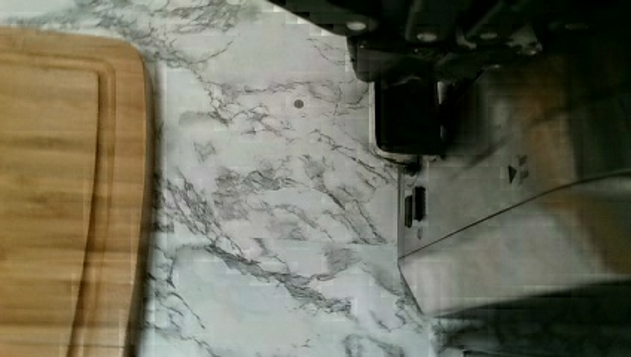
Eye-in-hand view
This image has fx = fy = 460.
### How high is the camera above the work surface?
~0.260 metres

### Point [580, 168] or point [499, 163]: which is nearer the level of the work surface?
point [499, 163]

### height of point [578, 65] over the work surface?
~0.162 metres

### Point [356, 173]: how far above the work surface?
~0.000 metres

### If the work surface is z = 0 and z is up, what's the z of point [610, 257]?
~0.155 metres

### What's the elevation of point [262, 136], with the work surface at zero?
~0.000 metres

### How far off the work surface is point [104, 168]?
~0.017 metres

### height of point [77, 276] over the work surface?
~0.018 metres

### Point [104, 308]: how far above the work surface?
~0.018 metres

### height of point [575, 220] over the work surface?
~0.153 metres

